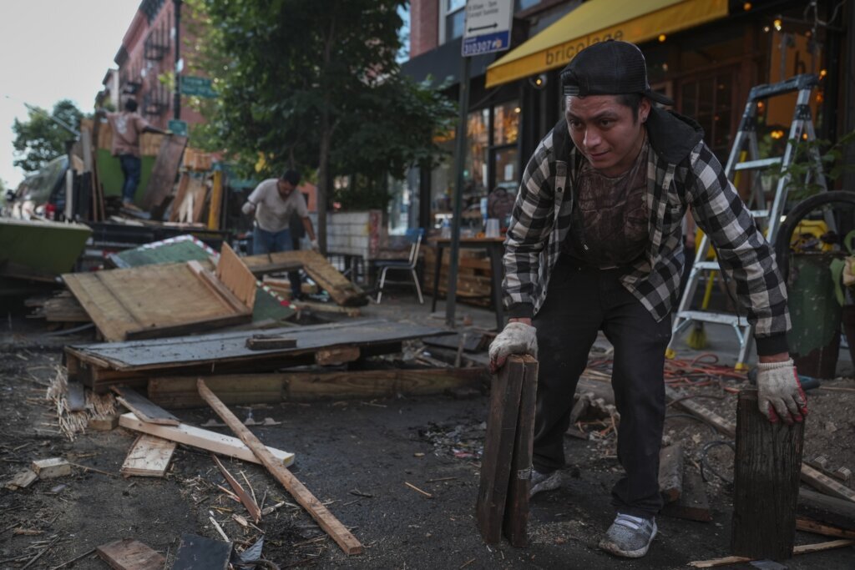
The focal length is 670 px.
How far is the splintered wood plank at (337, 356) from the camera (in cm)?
475.4
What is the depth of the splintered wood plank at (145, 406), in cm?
384.6
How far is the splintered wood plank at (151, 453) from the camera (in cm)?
331.6
